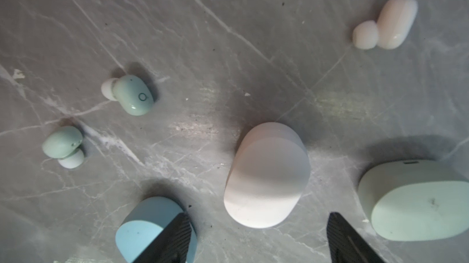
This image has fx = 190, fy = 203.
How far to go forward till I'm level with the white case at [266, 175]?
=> It's 1.2 centimetres.
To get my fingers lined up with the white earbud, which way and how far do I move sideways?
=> Close to 6.0 centimetres to the right.
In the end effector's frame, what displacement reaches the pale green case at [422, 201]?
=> 8.7 centimetres to the right, 0.2 centimetres up and 0.9 centimetres forward in the gripper frame.
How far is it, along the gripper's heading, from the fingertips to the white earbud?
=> Still 3.4 centimetres.
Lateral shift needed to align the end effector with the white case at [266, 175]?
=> Roughly 0.5 centimetres to the right for the white case at [266, 175].
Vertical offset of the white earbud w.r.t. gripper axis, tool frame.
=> Moving 8.1 centimetres up aligns it.
